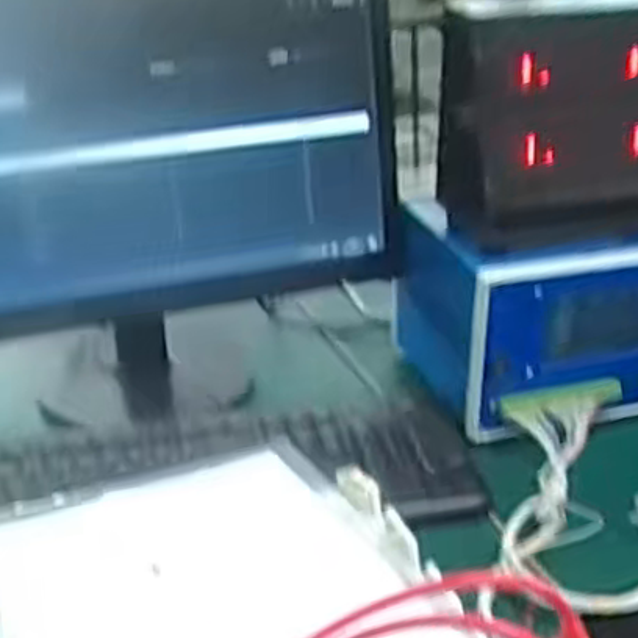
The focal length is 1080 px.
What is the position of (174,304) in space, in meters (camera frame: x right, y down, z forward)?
(-0.118, -0.012, 0.878)

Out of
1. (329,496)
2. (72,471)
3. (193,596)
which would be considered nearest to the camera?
(193,596)

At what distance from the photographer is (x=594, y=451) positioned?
30.69 inches

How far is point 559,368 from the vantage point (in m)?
0.799

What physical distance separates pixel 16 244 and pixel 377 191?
0.286 m

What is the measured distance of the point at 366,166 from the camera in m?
0.869

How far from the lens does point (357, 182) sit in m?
0.871

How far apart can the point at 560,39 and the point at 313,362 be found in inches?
14.10

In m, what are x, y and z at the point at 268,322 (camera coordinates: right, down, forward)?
(-0.047, 0.004, 1.003)

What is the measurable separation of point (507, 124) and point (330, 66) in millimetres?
163

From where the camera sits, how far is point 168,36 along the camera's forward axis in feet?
2.620

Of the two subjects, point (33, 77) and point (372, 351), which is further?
point (372, 351)

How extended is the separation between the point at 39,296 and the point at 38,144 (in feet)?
0.375

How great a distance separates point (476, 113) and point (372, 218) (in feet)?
0.471

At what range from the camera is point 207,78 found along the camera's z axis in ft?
2.688

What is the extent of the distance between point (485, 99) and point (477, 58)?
0.028 metres

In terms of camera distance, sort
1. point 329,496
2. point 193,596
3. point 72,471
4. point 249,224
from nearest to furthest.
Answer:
point 193,596 < point 329,496 < point 72,471 < point 249,224

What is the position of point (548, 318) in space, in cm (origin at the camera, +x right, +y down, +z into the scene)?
(16.4, 0.0, 77.6)

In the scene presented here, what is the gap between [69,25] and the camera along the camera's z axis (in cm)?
78.9

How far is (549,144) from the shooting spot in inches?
30.14

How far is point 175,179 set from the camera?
83.5cm

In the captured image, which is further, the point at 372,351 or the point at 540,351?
the point at 372,351

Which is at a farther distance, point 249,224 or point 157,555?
point 249,224
